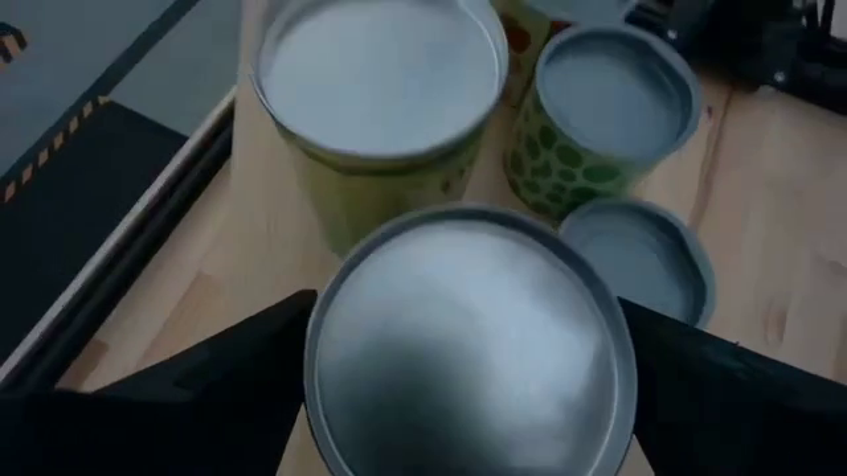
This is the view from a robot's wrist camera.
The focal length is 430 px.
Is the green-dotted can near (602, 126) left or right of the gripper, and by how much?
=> It comes to 5.6 cm to the right.
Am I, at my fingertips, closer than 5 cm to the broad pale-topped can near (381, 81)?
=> No.
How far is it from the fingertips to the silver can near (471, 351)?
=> Looks like 2.1 cm.
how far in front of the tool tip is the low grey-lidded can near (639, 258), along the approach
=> The low grey-lidded can near (639, 258) is 6.5 cm ahead.
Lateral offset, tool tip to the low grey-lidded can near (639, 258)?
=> From here, 7.7 cm to the right.
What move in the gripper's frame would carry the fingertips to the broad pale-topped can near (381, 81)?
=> The fingertips will meet the broad pale-topped can near (381, 81) after a gripper-frame move of 2.2 cm to the left, 5.7 cm up and 2.4 cm forward.
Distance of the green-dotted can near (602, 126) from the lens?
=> 16.2 cm, roughly.
